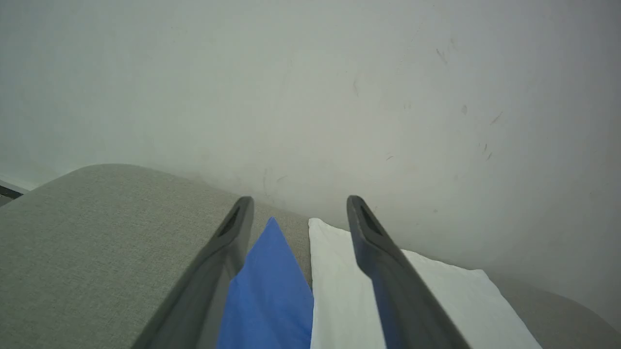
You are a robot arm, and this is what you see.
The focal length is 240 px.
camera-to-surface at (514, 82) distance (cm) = 40
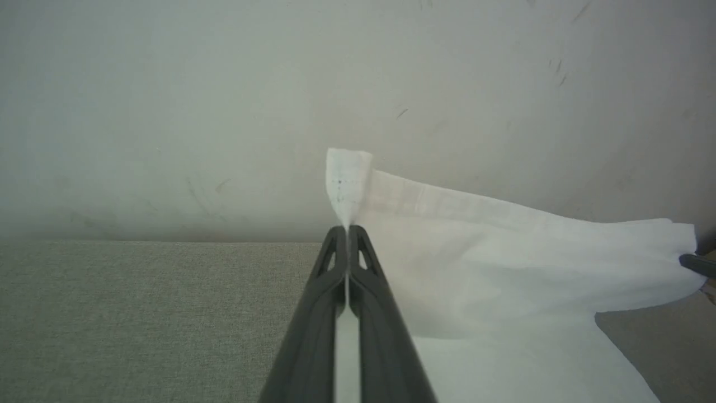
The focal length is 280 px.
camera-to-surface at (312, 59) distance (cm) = 25
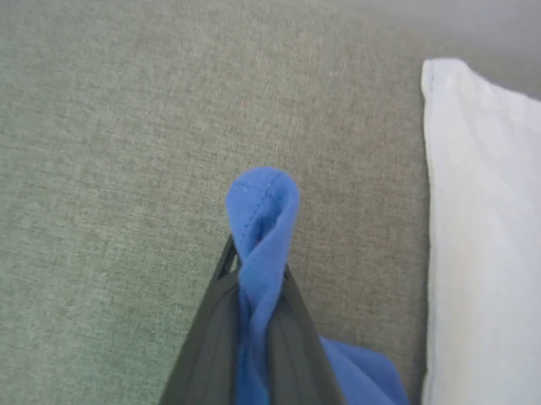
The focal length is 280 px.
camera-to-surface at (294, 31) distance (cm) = 17
